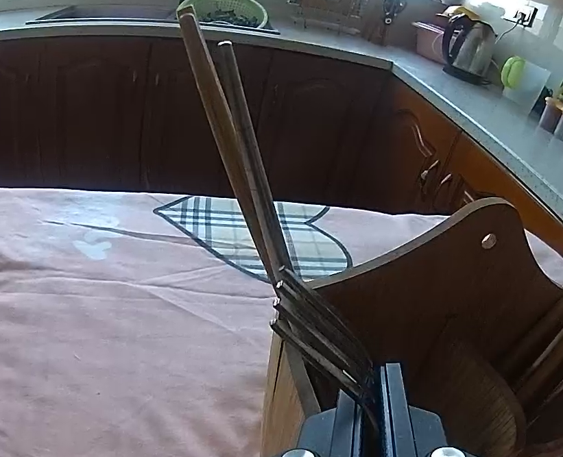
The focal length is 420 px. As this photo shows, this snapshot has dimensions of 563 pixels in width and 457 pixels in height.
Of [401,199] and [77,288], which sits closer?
[77,288]

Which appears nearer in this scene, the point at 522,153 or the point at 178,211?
the point at 178,211

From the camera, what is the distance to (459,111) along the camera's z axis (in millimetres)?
835

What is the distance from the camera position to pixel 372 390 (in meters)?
0.105

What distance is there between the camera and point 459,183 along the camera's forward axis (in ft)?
2.720

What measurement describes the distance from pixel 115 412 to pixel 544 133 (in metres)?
1.076

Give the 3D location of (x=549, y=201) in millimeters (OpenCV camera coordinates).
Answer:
(408, -51, 565)

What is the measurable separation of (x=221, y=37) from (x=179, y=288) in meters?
0.903

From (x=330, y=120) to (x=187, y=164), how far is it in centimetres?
43.0

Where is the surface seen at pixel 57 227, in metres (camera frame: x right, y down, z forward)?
(-0.205, -0.005, 0.350)

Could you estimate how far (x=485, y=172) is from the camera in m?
0.744

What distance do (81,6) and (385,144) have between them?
47.55 inches

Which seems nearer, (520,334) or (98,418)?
(520,334)

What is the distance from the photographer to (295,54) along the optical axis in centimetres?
108.9

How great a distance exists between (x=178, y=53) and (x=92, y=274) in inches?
34.42

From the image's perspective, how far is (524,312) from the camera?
0.162 metres

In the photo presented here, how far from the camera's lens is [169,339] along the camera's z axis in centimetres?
27.4

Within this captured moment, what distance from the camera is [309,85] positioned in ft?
3.760

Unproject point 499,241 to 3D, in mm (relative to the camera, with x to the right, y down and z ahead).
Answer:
(81, 4, 145)

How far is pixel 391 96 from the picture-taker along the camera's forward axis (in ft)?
3.785

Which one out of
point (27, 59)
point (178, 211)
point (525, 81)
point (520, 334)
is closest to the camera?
point (520, 334)

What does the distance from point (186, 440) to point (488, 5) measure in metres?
1.977

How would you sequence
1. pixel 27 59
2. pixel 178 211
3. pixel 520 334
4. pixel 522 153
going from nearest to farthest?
pixel 520 334 → pixel 178 211 → pixel 522 153 → pixel 27 59
